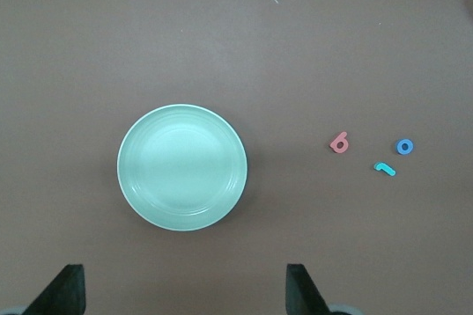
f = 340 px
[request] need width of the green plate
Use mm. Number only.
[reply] 198
